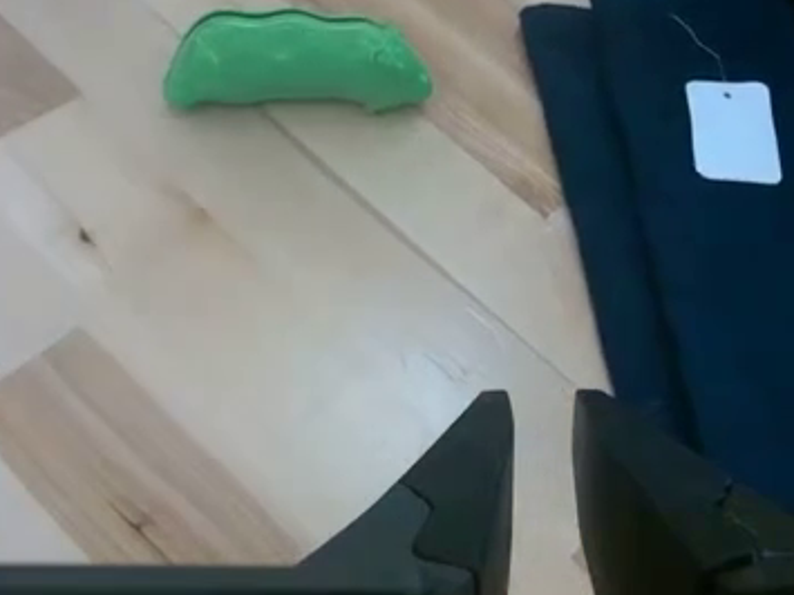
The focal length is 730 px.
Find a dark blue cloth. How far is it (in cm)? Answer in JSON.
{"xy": [777, 347], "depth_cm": 25.1}
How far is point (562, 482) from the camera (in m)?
0.224
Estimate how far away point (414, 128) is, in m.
0.277
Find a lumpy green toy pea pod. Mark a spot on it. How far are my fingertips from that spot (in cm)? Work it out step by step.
Where the fingertips would meet: pixel (545, 418), depth ≈ 10.9 cm
Lumpy green toy pea pod: pixel (289, 54), depth ≈ 25.1 cm
Forward = object depth - fingertip depth = 25.1 - 10.9 = 14.2 cm
Right of the fingertips ≈ -7.5 cm
Down from the fingertips ≈ -10.1 cm
Total distance = sqrt(forward^2 + right^2 + down^2) = sqrt(14.2^2 + (-7.5)^2 + (-10.1)^2) = 19.0 cm
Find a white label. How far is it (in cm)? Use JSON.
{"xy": [732, 119], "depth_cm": 29.9}
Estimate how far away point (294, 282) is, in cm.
23.8
